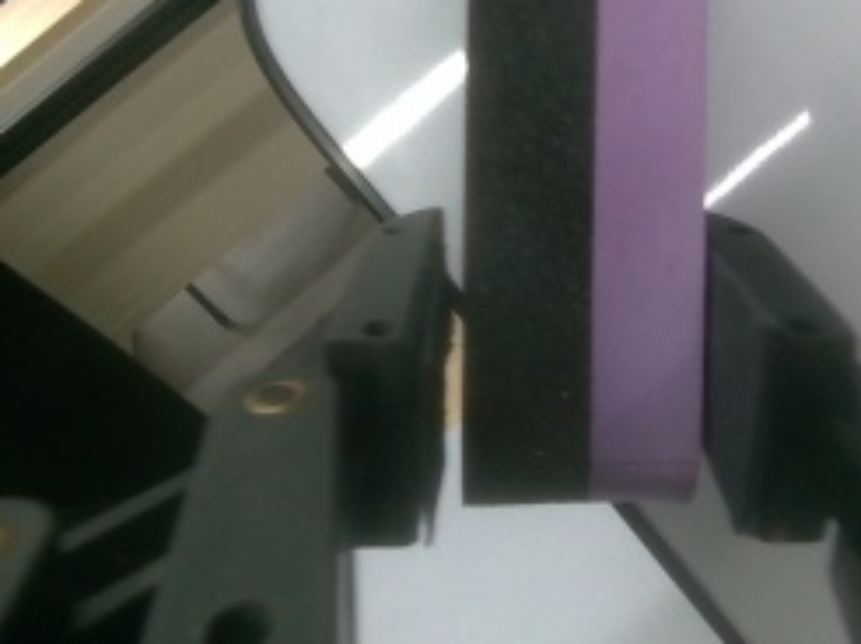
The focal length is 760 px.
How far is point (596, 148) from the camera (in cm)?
8.5
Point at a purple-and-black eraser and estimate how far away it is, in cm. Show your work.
Location: (586, 43)
Endpoints: (466, 152), (701, 155)
Size in the image = √((701 − 466)² + (155 − 152)²) = 235 px
Physical size ≈ 2.6 cm
Depth = focal length × physical size / size in the image = 760 × 2.6 / 235 = 8.4 cm
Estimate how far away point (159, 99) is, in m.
1.253
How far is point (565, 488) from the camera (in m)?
0.086
